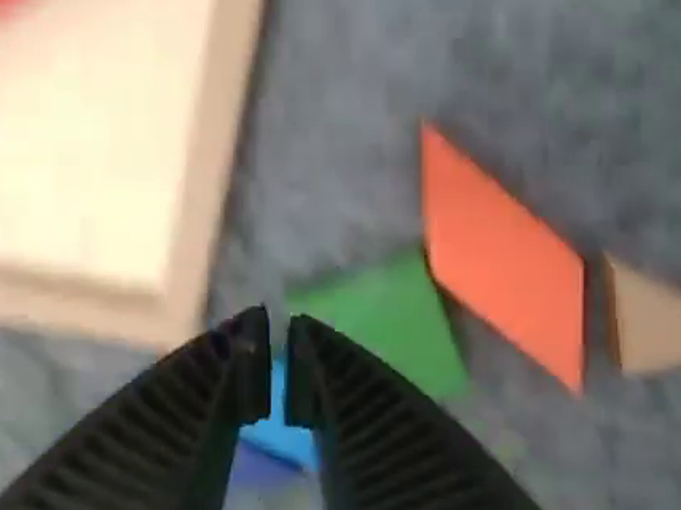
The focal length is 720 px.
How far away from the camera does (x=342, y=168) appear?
17.0cm

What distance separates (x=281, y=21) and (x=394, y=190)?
47mm

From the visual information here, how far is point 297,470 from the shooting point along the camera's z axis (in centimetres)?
19.2

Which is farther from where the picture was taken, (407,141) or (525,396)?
(525,396)

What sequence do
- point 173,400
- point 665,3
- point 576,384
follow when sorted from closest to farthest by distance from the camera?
1. point 173,400
2. point 665,3
3. point 576,384

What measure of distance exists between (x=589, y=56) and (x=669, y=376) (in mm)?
84

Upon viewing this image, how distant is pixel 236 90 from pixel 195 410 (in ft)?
0.256

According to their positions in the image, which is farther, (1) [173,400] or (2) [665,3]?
(2) [665,3]

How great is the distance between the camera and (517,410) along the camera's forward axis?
7.61 inches

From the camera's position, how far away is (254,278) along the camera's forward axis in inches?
7.03

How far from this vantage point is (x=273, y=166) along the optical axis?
0.555ft

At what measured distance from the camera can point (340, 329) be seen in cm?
17.3

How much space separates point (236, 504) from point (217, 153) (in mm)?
99

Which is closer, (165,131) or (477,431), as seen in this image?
(165,131)

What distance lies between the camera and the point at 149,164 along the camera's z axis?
0.165m

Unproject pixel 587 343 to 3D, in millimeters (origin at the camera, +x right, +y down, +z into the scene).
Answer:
(62, 22, 187)

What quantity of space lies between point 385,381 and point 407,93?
78 millimetres

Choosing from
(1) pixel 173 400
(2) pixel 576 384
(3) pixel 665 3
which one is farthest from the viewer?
(2) pixel 576 384

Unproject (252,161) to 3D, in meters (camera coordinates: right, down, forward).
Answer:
(-0.021, -0.022, 0.168)

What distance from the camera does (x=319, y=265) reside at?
0.584 ft

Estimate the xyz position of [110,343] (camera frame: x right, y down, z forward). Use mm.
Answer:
(-58, 22, 183)

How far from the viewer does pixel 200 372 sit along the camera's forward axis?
110mm

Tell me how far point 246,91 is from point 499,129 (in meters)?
0.059
